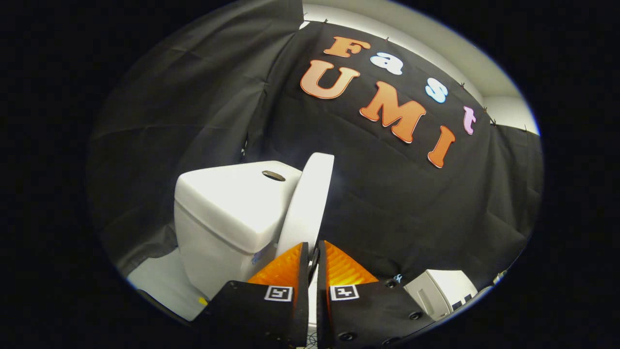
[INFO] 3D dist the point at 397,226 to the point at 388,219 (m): 0.11
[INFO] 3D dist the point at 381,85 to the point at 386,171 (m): 0.72
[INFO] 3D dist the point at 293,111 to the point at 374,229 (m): 1.17
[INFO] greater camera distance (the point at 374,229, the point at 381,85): point at 374,229
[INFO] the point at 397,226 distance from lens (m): 1.02
